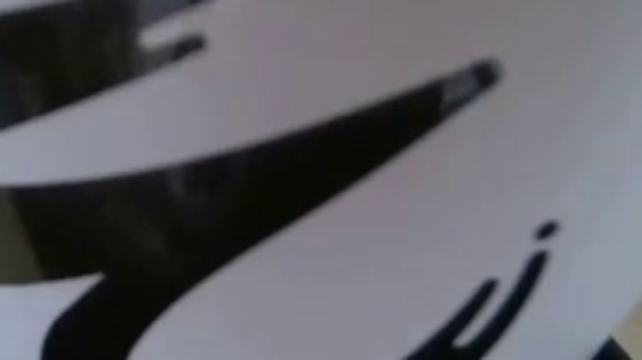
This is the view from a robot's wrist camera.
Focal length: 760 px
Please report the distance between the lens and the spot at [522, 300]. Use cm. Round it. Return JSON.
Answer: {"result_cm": 6}
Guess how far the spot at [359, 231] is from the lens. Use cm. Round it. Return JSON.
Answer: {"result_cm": 5}
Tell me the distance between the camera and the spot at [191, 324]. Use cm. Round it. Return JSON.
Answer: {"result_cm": 5}
